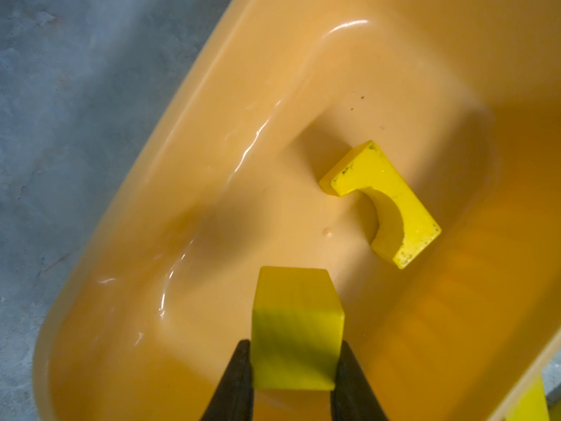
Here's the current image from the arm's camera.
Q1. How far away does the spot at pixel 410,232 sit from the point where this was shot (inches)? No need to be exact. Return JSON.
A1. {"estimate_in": 5}

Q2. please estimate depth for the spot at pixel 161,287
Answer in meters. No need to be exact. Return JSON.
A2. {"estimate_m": 0.14}

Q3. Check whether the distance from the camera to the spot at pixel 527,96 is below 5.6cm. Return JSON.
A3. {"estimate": false}

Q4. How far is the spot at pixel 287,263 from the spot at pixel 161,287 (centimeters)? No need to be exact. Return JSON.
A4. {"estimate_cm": 8}

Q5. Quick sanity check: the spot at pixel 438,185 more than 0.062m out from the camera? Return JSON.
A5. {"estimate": true}

